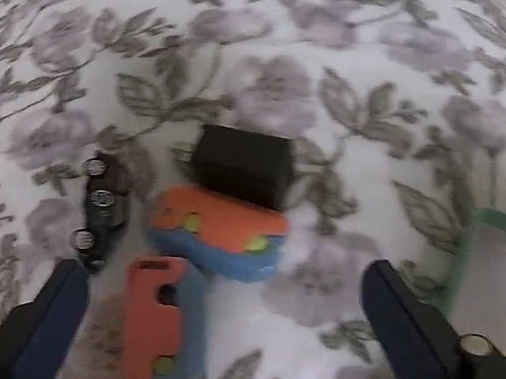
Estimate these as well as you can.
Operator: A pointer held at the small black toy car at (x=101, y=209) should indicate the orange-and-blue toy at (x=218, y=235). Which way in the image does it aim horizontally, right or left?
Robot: right
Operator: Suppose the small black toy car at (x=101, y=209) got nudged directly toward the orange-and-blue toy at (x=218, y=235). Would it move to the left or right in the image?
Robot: right
